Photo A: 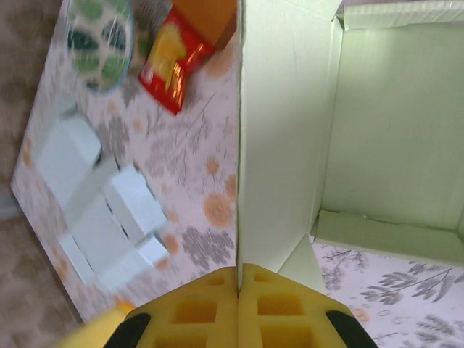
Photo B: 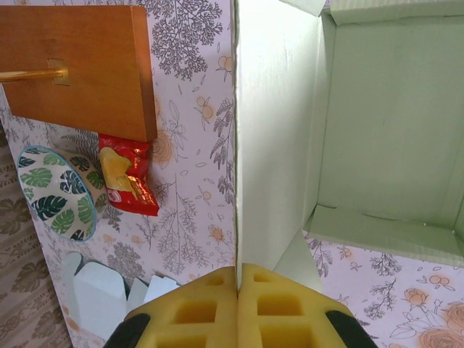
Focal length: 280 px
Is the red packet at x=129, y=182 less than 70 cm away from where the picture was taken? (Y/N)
Y
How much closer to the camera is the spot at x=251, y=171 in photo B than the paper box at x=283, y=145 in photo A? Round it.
3 cm
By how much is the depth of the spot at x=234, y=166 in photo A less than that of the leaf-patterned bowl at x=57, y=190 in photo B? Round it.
6 cm
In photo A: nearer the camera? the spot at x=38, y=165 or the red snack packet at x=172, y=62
The red snack packet at x=172, y=62
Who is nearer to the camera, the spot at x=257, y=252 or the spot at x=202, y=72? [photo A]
The spot at x=257, y=252
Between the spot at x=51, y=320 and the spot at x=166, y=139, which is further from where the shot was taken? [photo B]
The spot at x=51, y=320
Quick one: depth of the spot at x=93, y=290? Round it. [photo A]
About 56 cm
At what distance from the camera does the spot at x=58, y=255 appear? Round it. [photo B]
About 50 cm
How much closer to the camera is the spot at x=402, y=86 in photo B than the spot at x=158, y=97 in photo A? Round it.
14 cm
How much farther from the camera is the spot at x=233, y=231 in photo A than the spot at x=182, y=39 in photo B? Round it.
9 cm
